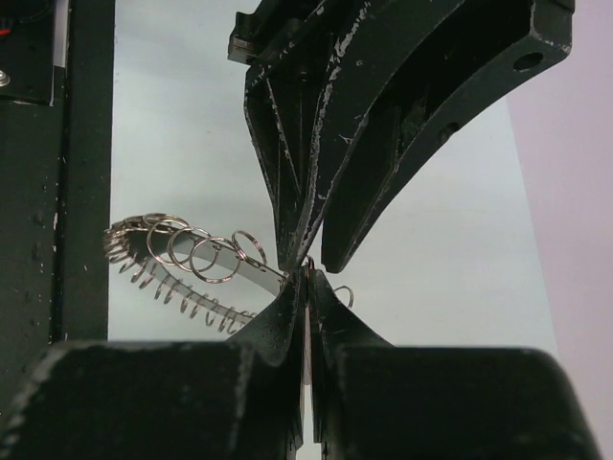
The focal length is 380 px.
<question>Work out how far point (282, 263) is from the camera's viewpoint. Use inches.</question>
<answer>About 6.3 inches.</answer>
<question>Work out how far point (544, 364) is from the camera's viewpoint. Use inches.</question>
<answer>About 1.3 inches.</answer>
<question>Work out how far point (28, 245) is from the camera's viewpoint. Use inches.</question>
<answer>About 12.3 inches.</answer>
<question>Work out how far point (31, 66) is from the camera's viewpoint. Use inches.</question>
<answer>About 13.1 inches.</answer>
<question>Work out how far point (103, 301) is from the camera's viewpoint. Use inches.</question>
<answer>About 13.2 inches.</answer>
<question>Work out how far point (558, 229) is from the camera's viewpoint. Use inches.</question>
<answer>About 25.3 inches.</answer>
